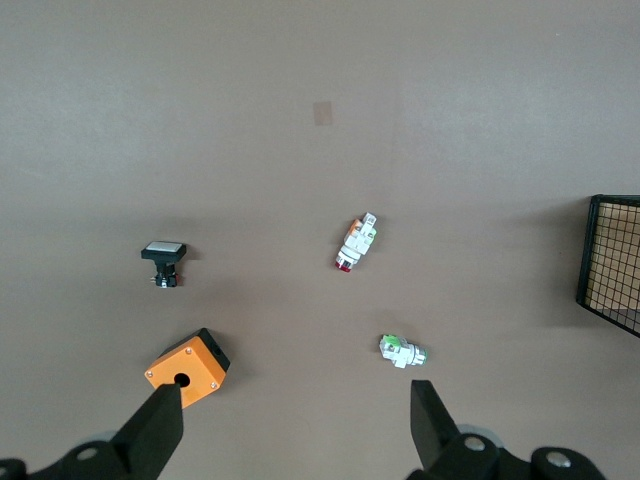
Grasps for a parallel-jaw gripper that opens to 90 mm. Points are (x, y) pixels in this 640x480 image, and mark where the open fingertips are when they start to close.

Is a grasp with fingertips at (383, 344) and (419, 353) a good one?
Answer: No

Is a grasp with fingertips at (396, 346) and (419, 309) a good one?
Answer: No

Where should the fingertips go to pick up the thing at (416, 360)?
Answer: [[372, 341], [430, 356]]

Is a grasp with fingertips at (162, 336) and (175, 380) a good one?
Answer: Yes

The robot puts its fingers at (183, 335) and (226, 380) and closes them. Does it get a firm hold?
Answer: Yes

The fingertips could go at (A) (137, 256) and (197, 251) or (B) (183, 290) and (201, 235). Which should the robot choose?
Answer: A

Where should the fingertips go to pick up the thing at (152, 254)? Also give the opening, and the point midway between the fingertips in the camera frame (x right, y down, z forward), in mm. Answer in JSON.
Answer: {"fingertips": [[140, 255], [194, 260]], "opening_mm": 75, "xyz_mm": [-216, 19, 534]}

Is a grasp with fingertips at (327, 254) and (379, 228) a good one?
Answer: Yes

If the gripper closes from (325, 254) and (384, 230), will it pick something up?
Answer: Yes

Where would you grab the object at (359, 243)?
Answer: [[338, 231], [371, 249]]

